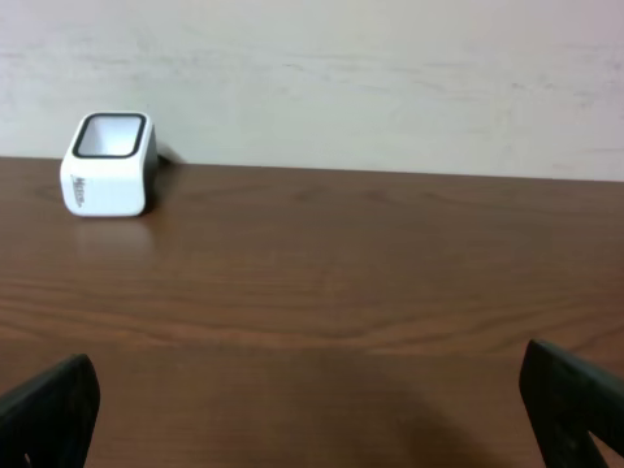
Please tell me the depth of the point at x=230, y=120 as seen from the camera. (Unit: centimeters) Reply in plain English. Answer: Maybe 57.9 cm.
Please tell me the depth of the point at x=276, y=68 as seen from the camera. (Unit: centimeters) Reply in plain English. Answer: Maybe 54.6 cm.
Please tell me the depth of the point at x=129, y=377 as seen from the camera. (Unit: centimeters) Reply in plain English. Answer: Maybe 28.8 cm.
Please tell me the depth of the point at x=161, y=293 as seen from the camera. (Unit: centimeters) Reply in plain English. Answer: Maybe 36.5 cm.
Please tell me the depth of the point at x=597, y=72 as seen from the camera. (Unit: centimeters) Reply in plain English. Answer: Maybe 55.2 cm.
